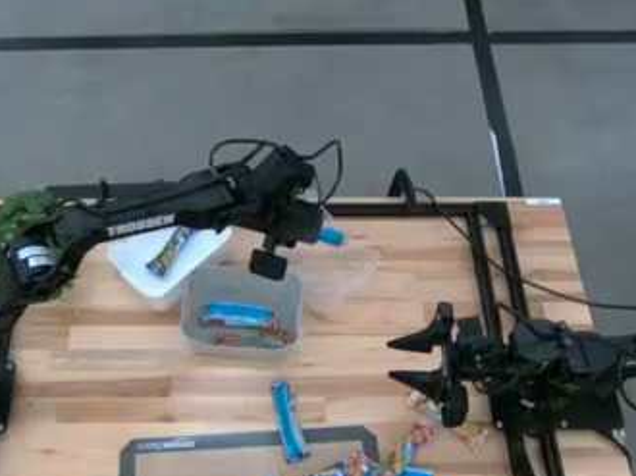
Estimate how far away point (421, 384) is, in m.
0.876
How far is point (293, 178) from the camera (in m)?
0.833
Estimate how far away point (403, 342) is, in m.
0.907
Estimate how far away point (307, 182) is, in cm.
94.4
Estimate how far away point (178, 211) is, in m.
0.792
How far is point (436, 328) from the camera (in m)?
0.889
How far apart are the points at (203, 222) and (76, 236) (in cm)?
16.9
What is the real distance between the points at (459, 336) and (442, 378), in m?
0.063
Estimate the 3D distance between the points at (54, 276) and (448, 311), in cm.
55.6
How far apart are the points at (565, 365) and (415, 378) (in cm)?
19.7
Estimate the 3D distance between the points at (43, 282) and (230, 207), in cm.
25.7
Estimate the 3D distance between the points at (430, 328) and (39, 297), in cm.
54.8
